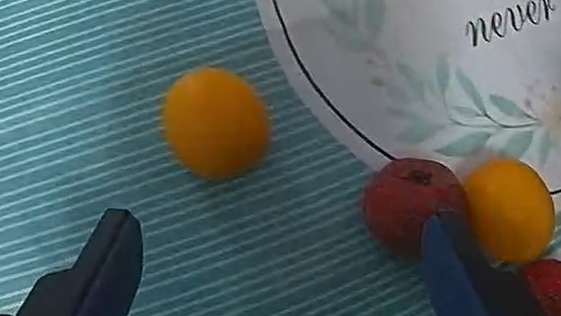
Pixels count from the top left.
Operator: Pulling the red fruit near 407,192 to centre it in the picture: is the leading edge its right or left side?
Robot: left
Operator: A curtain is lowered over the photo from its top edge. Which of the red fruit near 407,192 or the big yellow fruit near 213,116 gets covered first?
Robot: the big yellow fruit
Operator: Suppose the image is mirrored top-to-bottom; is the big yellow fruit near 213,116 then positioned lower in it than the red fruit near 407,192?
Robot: yes
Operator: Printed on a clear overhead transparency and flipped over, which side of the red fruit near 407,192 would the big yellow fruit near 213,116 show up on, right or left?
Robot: right
